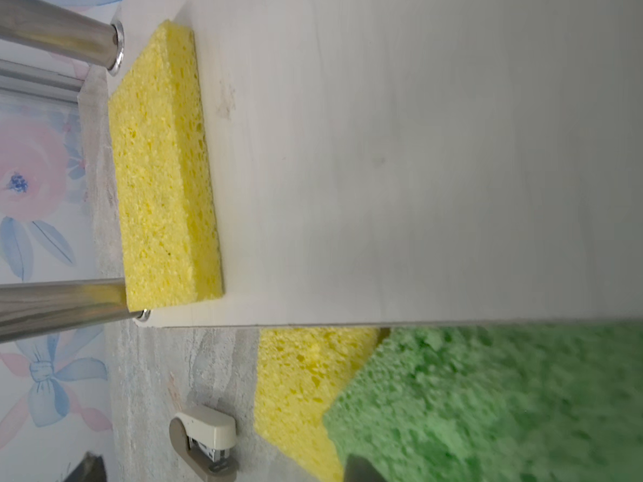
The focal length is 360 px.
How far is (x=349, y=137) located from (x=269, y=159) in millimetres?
35

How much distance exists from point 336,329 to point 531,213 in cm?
10.8

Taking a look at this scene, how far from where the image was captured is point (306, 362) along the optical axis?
0.20m

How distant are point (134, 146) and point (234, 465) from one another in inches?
8.62

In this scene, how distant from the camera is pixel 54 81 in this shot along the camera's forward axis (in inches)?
18.80

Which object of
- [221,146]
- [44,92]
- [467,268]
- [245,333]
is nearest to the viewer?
[467,268]

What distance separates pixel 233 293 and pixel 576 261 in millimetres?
112

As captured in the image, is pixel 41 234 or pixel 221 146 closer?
pixel 221 146

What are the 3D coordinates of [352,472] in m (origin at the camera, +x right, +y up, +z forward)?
(0.007, -0.054, 0.091)

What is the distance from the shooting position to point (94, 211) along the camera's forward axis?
0.44 meters

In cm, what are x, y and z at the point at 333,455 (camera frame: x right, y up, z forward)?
(0.5, -10.1, 18.3)

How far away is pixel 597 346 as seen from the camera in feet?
0.35

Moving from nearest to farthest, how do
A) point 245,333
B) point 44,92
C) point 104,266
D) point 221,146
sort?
point 221,146
point 245,333
point 104,266
point 44,92

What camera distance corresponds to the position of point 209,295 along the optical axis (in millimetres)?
152

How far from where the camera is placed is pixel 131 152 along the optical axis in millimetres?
185

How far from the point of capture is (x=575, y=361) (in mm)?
110

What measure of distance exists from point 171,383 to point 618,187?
0.33m

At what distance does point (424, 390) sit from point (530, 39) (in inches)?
3.78

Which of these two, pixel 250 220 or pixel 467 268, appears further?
pixel 250 220

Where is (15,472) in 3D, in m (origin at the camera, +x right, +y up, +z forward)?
(-0.384, -0.277, 0.363)

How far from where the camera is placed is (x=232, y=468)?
248 millimetres

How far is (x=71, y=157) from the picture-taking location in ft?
1.65
